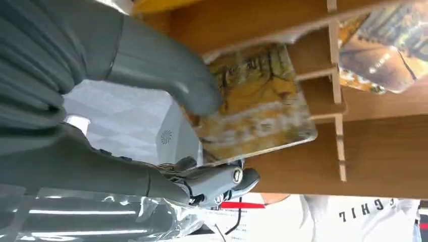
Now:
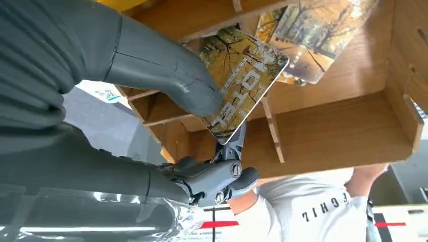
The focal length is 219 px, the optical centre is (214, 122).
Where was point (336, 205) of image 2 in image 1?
[380, 207]
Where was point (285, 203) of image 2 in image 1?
[320, 200]
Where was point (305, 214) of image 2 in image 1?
[342, 213]
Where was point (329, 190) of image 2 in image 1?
hidden
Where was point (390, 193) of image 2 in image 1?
out of view
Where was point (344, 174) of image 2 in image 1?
hidden
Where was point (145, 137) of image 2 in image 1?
[177, 117]
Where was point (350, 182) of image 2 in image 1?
hidden
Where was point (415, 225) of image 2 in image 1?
out of view
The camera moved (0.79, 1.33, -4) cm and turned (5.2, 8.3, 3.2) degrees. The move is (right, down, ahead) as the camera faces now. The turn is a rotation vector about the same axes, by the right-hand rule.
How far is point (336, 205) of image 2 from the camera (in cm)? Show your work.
In image 1: (380, 207)
Lens distortion: small
Corrected for the turn = (380, 207) rotated by (-5.2, -8.3, -3.2) degrees = (344, 213)
Shift in x = 344 − 336 = 8 px, too small to triangulate
Depth by eye ≈ 77.4 cm
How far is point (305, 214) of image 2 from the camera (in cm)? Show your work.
In image 1: (342, 213)
Lens distortion: small
Corrected for the turn = (342, 213) rotated by (-5.2, -8.3, -3.2) degrees = (312, 223)
Shift in y = 223 − 214 = 9 px, too small to triangulate
Depth by eye ≈ 74.3 cm
